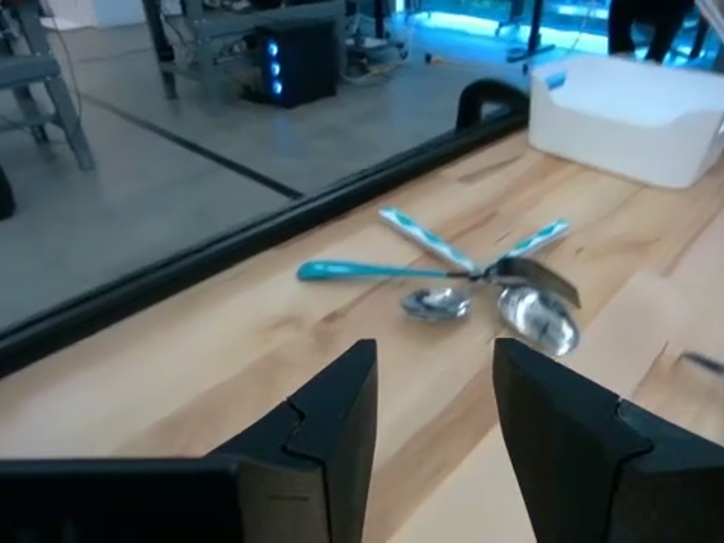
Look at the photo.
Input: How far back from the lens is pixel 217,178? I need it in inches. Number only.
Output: 97.0
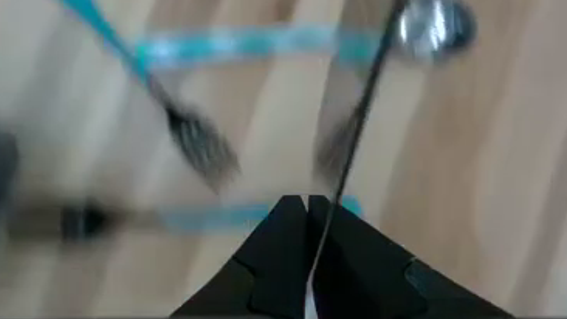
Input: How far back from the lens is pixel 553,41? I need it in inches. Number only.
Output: 12.1
